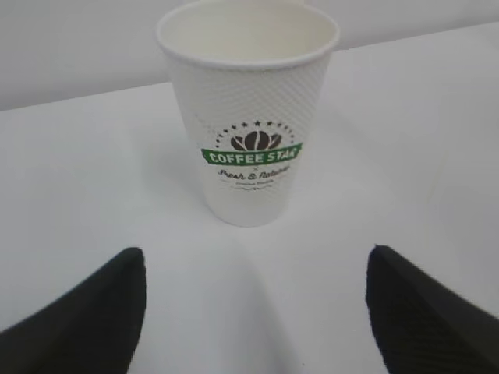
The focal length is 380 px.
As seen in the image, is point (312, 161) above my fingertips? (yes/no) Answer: yes
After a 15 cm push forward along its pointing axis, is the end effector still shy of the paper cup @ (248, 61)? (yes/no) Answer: no
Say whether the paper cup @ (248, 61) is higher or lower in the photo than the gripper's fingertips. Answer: higher
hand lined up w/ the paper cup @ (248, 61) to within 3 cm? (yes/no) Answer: no
